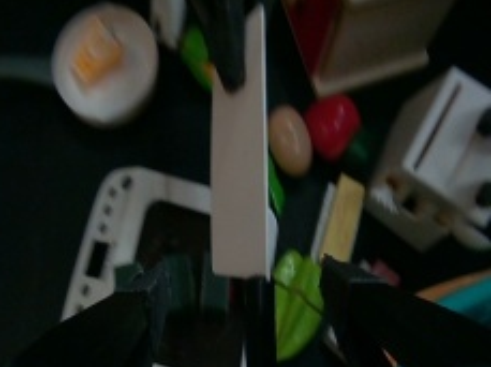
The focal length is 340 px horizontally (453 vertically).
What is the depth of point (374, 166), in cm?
37.7
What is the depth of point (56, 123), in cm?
38.1
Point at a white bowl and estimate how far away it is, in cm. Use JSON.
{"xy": [121, 95], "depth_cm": 38.0}
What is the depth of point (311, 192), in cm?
37.0
